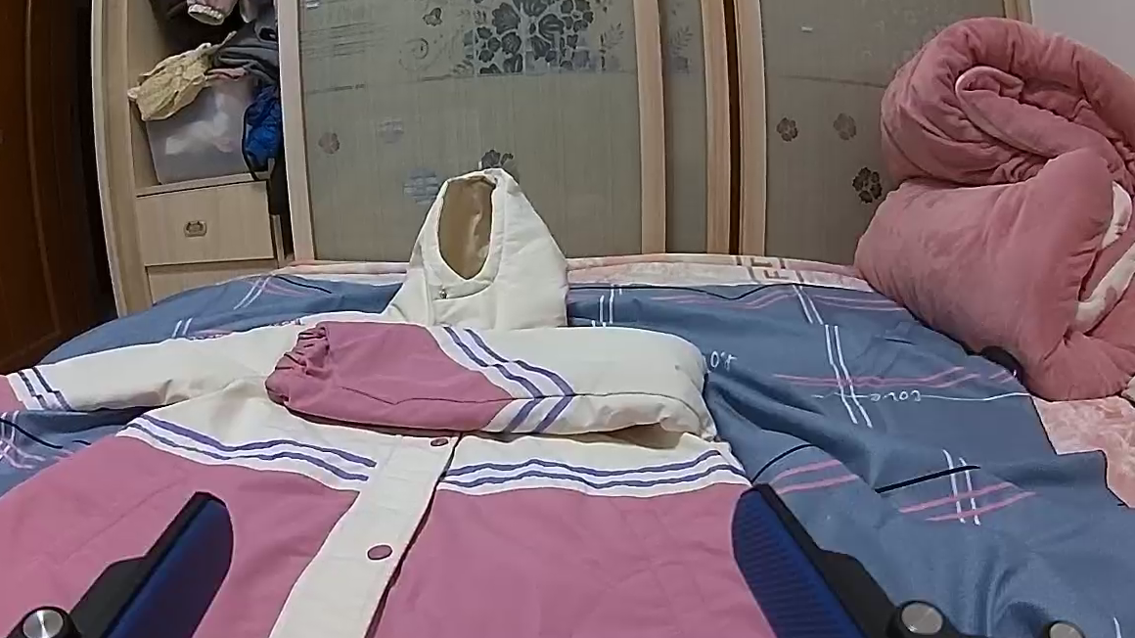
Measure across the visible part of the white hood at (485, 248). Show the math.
Actual span ≈ 18.9 cm
Edge pixels: (414, 247), (559, 250)
Apparent span = √((559 - 414)² + (250 - 247)²) = 145 px
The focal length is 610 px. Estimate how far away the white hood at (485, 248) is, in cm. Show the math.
Depth = focal length × actual span / apparent span = 610 × 18.9 / 145 = 79.5 cm
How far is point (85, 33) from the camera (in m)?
2.062
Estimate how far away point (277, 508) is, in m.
0.387
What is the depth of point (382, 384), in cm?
55.0
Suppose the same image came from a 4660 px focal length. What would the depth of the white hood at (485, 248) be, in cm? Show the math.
Depth = focal length × actual span / apparent span = 4660 × 18.9 / 145 = 607.4 cm
